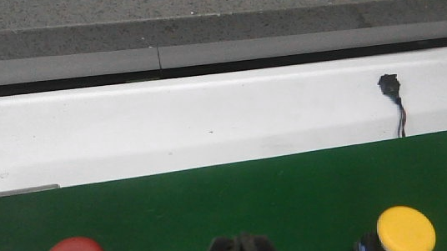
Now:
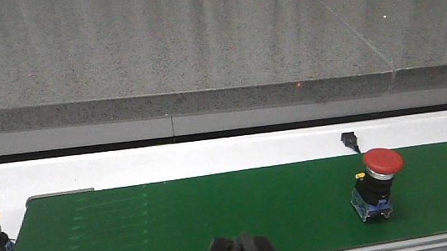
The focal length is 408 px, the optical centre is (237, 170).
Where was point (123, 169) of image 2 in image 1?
[96, 121]
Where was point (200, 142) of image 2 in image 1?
[196, 79]
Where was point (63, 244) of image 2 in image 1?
out of view
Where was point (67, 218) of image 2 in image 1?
[26, 237]
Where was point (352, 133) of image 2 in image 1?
[395, 76]
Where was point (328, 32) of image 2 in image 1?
out of view
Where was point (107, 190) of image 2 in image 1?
[76, 188]
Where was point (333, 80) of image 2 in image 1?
[383, 4]
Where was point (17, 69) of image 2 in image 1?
out of view
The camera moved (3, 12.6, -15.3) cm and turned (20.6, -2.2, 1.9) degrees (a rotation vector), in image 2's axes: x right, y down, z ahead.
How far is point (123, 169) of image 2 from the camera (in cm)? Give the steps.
In image 1: (96, 121)
Lens distortion: small
Corrected for the turn = (96, 121) rotated by (-20.6, 2.2, -1.9) degrees = (111, 274)
Disparity in y = 274 − 169 = 105 px
Pixels from centre = 274 − 170 = 104 px
Depth = (focal length × move down − pixels from centre × move ahead) / disparity = (408 × 12.6 − 104 × (-15.3)) / 105 = (5140.8 − (-1591.2)) / 105 = 6732 / 105 = 64.1 cm
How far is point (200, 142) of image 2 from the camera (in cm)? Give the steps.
In image 1: (196, 79)
Lens distortion: small
Corrected for the turn = (196, 79) rotated by (-20.6, 2.2, -1.9) degrees = (212, 229)
Disparity in y = 229 − 142 = 87 px
Pixels from centre = 229 − 170 = 59 px
Depth = (focal length × move down − pixels from centre × move ahead) / disparity = (408 × 12.6 − 59 × (-15.3)) / 87 = (5140.8 − (-902.7)) / 87 = 6043.5 / 87 = 69.5 cm
